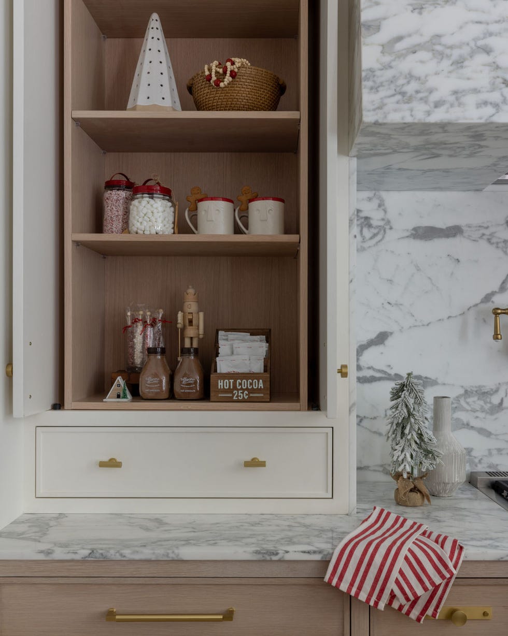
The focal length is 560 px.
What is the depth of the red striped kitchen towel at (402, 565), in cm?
110.9
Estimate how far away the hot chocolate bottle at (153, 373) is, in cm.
145.2
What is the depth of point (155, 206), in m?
1.450
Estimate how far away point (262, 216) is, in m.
1.456
